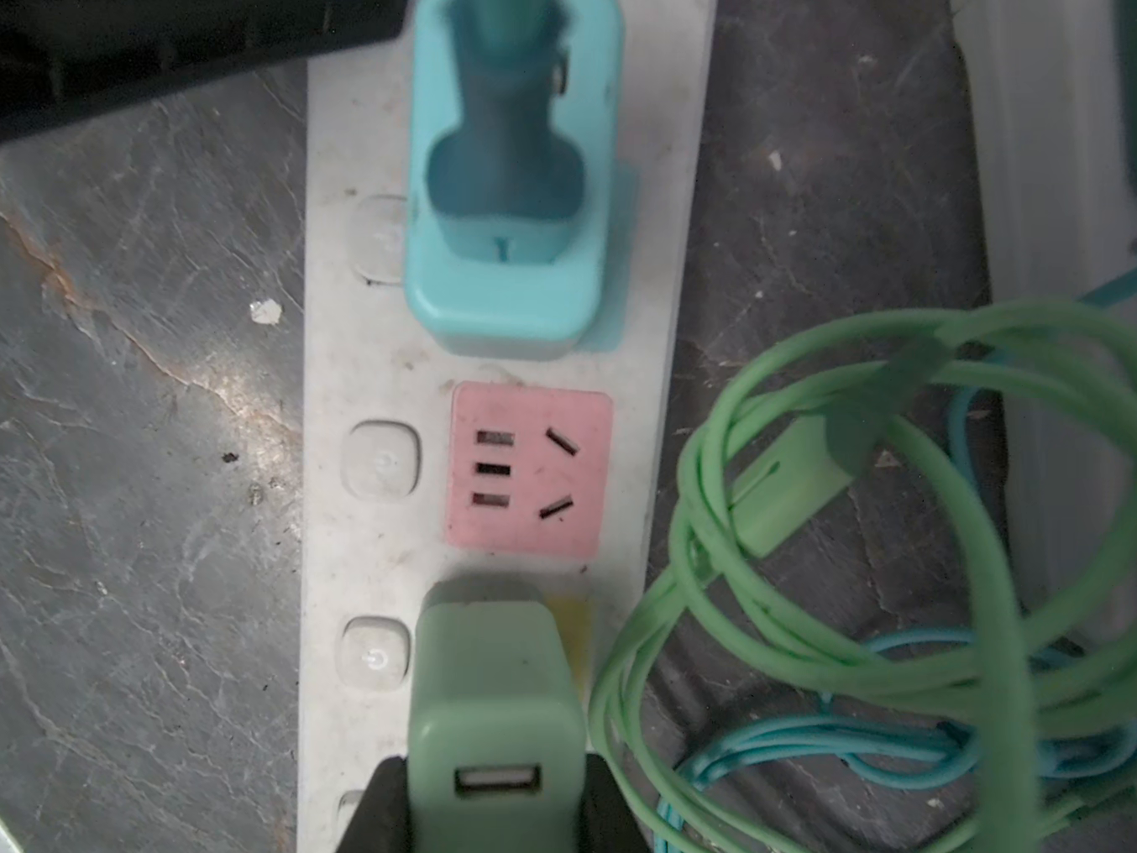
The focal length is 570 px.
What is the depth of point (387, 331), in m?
0.117
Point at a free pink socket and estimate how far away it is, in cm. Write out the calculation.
Pixel: (530, 437)
Endpoints: (520, 552), (534, 387)
Apparent span = √((534 - 520)² + (552 - 387)²) = 166 px
Actual span ≈ 3.4 cm
Distance = focal length × actual span / apparent span = 570 × 3.4 / 166 = 11.7 cm
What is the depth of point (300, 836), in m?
0.140
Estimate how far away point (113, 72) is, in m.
0.074
